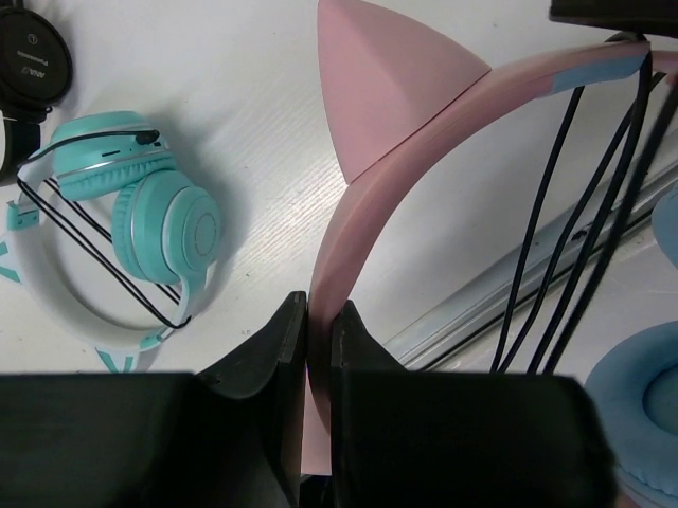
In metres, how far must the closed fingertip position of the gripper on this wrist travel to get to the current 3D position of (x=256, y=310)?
0.228

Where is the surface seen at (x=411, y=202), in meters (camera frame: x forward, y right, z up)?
(0.323, 0.056, 0.043)

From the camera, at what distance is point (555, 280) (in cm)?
32.0

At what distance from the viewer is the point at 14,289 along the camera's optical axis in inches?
15.85

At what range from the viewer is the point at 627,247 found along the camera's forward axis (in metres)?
0.302

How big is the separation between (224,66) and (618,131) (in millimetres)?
292

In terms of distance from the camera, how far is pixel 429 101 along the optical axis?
101mm

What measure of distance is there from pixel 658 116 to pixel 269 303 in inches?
12.43

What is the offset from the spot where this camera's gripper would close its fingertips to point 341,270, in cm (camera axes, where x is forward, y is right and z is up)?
(-3.5, 0.7, 1.3)

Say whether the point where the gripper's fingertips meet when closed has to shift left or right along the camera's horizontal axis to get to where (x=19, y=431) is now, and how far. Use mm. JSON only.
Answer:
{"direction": "left", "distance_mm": 19}

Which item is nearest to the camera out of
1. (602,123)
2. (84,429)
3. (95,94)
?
(84,429)

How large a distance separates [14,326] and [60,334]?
53 mm

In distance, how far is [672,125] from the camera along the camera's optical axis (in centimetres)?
28.6

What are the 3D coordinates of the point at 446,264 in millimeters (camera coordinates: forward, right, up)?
(330, 85, -5)

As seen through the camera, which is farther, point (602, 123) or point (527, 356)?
point (527, 356)

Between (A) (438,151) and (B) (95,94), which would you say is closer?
(A) (438,151)

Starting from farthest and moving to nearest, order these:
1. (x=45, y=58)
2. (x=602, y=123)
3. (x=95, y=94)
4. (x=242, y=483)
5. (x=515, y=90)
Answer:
(x=95, y=94) > (x=45, y=58) > (x=602, y=123) > (x=515, y=90) > (x=242, y=483)

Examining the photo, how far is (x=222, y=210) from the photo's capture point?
349 mm

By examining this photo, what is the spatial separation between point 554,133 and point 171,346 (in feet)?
1.206

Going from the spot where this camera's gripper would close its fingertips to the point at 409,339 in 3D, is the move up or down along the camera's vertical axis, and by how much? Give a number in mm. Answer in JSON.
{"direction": "down", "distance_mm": 52}

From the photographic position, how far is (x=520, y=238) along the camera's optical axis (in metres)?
0.316

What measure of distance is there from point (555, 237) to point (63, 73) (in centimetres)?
41.0

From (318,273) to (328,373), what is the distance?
42 millimetres

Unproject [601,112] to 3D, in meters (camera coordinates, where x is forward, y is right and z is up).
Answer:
(0.288, 0.184, 0.102)

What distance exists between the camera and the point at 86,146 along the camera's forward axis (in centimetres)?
27.4

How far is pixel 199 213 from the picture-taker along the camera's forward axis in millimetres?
302

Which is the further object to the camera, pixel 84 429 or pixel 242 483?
pixel 242 483
